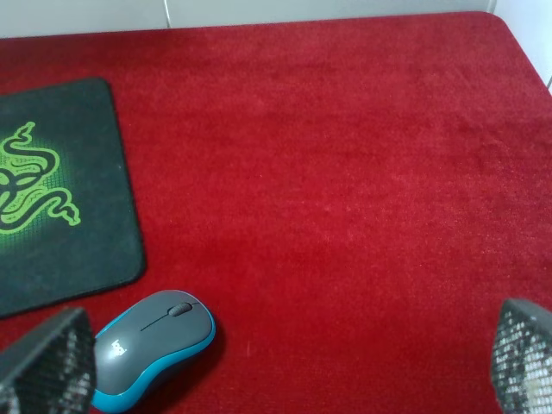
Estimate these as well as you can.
Query: Please tell me whether the surface at (x=72, y=281) or the surface at (x=2, y=178) is farther from the camera.
Result: The surface at (x=2, y=178)
Query: The surface at (x=68, y=240) is it farther from camera than the surface at (x=166, y=97)? True or false?
Result: False
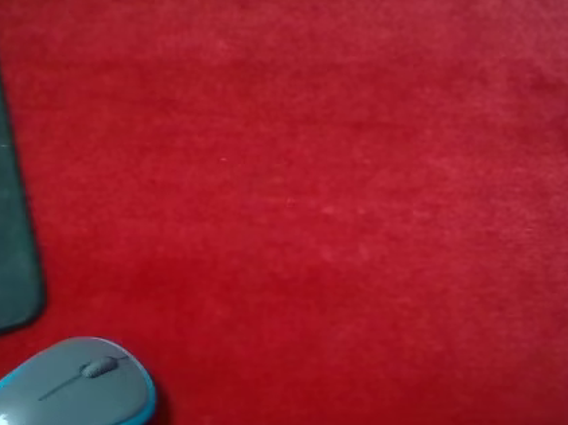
Query: Please tell me whether the surface at (x=555, y=261) or the surface at (x=74, y=346) is farther from the camera.
Result: The surface at (x=555, y=261)
Query: The surface at (x=70, y=315) is it farther from camera than the surface at (x=395, y=36)? True or false?
Result: False
